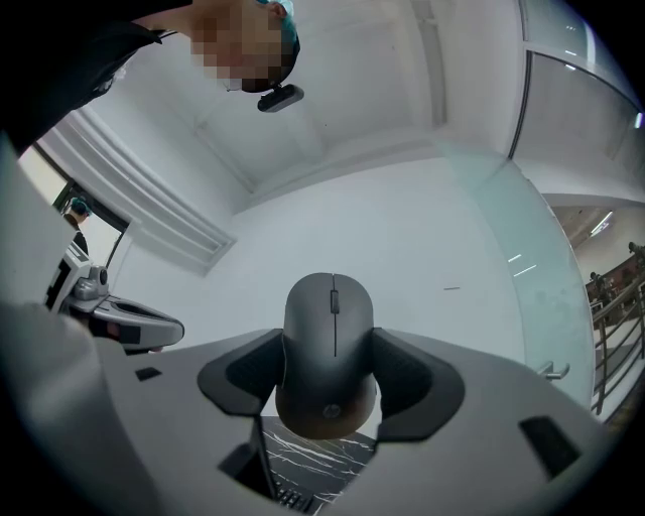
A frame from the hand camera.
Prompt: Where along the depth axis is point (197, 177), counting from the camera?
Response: 1.40 meters

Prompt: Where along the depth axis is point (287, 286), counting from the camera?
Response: 1.00 meters

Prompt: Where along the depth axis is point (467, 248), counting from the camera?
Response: 0.65 meters

